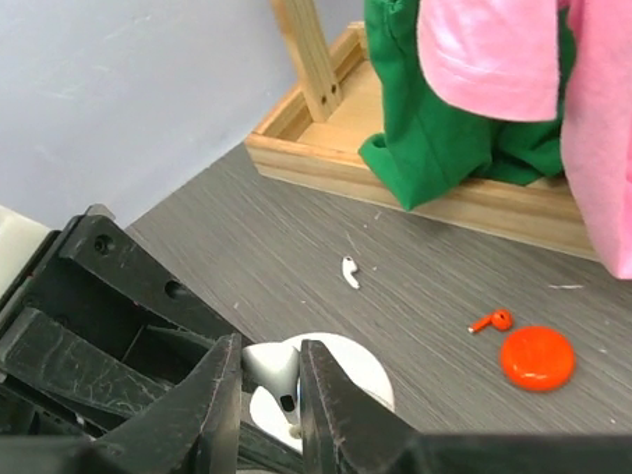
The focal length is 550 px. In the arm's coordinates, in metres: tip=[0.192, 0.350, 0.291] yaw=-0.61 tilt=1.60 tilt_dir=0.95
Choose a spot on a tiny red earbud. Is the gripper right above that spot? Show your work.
Tiny red earbud: at (501, 319)
Where the gripper would land: (270, 350)
Error right in the picture ≈ 0.097 m
Error up in the picture ≈ 0.175 m
Picture right, in the arm's axes = (cos(yaw), sin(yaw)) = (cos(-0.61), sin(-0.61)) = (0.820, -0.573)
Picture up, in the arm's axes = (-sin(yaw), cos(yaw)) = (0.573, 0.820)
Move = error right * picture right + error up * picture up = 0.097 * (0.820, -0.573) + 0.175 * (0.573, 0.820) = (0.180, 0.088) m
Goal = tip + move = (0.192, 0.350) + (0.180, 0.088) = (0.372, 0.438) m
Length of the move = sqrt(0.180^2 + 0.088^2) = 0.200 m
Lined up (within 0.02 m)? 0.200 >= 0.02, so no
